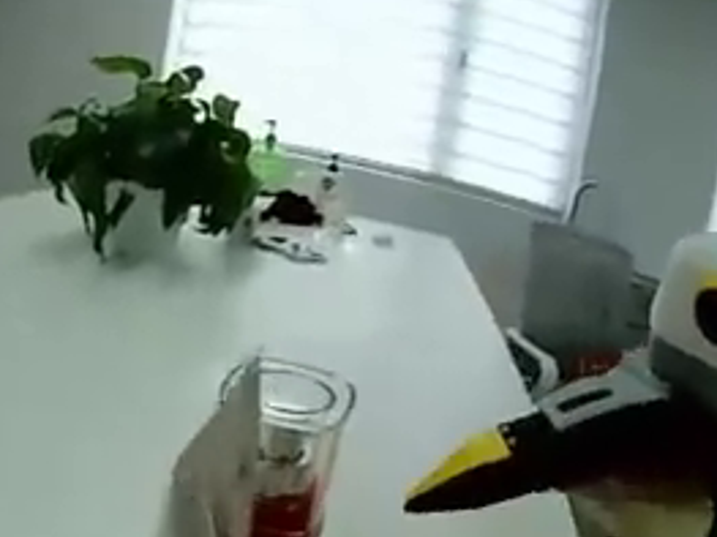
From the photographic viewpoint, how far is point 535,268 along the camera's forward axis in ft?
5.581

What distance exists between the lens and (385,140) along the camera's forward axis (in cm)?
240.8

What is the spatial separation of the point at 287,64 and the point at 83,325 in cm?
201.2

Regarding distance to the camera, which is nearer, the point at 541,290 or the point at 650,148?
the point at 541,290

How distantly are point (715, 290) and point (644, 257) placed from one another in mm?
2452

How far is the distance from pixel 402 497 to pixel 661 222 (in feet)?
7.745

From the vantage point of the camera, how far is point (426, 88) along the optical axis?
2357 mm

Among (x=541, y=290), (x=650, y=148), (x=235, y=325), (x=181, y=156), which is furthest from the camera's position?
(x=650, y=148)

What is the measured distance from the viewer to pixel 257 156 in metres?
1.733

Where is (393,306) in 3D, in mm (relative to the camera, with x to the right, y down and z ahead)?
(58, 61, 945)

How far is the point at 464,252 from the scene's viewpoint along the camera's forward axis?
241.6 centimetres

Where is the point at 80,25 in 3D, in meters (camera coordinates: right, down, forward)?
(-1.180, -1.192, 2.281)

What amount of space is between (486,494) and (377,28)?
7.827 feet

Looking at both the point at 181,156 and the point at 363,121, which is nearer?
the point at 181,156

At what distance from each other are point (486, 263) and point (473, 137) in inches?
20.81

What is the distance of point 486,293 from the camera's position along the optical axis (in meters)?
2.435

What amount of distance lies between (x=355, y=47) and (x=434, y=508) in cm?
236.7

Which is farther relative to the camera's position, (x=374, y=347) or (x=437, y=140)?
(x=437, y=140)

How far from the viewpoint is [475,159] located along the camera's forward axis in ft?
7.865

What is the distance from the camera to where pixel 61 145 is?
827mm

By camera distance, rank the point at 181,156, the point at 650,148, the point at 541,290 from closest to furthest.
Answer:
the point at 181,156 < the point at 541,290 < the point at 650,148

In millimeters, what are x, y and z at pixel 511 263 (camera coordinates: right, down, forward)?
(652, -44, 2413)

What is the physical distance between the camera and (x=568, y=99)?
2.319m
